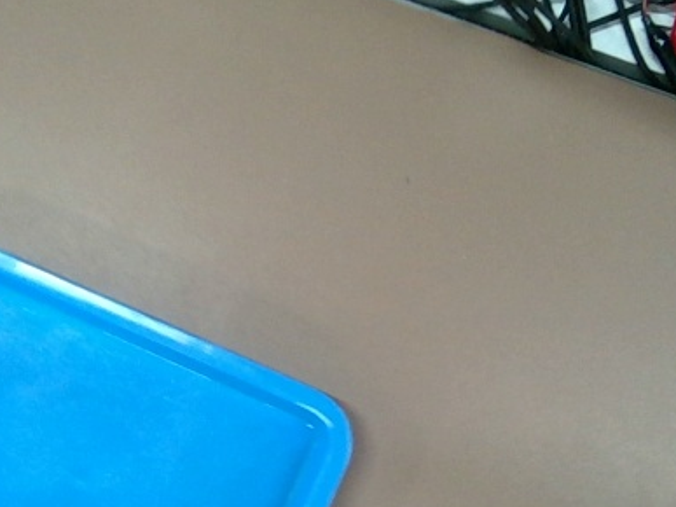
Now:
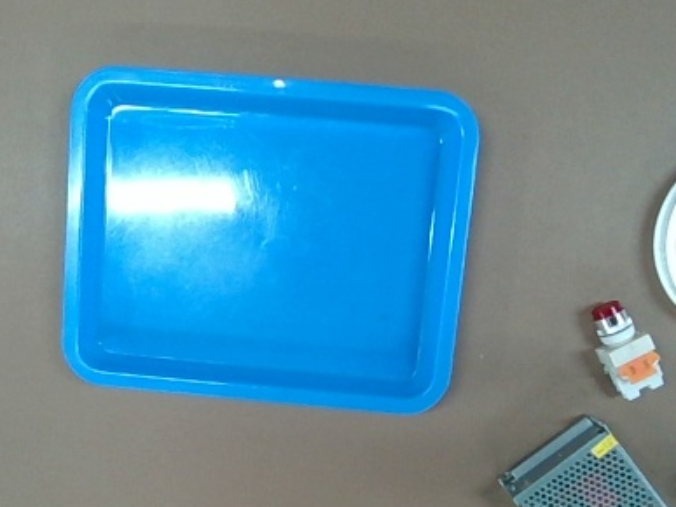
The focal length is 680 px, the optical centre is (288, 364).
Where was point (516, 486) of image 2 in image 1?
out of view
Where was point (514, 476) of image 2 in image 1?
out of view
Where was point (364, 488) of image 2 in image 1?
out of view
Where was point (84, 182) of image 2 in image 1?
out of view
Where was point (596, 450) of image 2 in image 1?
out of view
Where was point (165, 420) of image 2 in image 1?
out of view
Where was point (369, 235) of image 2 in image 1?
out of view
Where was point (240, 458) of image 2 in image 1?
out of view
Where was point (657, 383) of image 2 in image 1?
out of view
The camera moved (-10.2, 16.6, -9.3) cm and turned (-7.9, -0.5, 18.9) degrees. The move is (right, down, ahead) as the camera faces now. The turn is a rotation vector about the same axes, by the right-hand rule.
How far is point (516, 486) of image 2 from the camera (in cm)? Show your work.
Match in image 1: out of view, so can't triangulate
Depth by eye ≈ 58.5 cm
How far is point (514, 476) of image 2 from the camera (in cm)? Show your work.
Match in image 1: out of view, so can't triangulate
Depth by eye ≈ 59.8 cm
